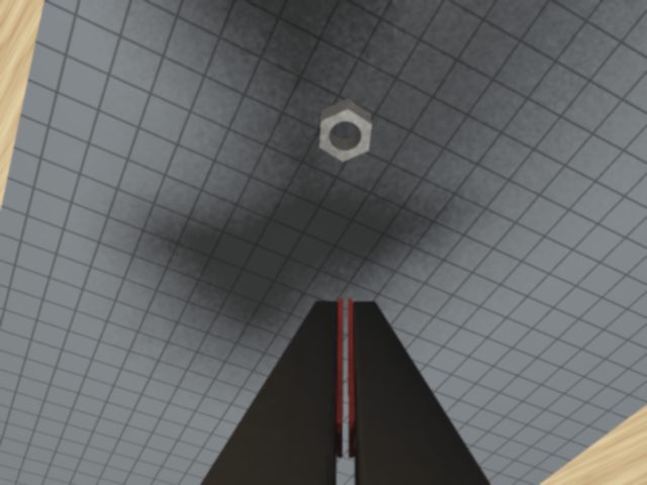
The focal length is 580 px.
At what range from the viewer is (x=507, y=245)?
0.727 ft

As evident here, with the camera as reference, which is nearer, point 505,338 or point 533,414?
point 505,338

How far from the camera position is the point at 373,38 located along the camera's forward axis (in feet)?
0.578

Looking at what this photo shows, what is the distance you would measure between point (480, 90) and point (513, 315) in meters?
0.103

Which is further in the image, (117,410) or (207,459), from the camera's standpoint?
(207,459)

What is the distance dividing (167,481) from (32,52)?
0.785 ft

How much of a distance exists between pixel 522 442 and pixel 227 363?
15.5 cm

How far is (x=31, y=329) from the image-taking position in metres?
0.254

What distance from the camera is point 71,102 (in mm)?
190

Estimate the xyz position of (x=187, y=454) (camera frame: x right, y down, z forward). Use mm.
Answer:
(-72, 112, 308)

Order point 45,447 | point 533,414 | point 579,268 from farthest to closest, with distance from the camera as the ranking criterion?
point 45,447
point 533,414
point 579,268

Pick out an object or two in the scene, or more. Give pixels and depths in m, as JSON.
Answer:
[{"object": "nut", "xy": [350, 143], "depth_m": 0.192}]

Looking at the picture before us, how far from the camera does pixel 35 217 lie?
8.57 inches

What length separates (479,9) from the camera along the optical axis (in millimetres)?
171

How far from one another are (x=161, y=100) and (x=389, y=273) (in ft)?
0.350

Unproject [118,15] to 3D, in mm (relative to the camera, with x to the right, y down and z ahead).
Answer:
(-61, -68, 173)

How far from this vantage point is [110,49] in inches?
7.06

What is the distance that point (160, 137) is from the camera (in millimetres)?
197
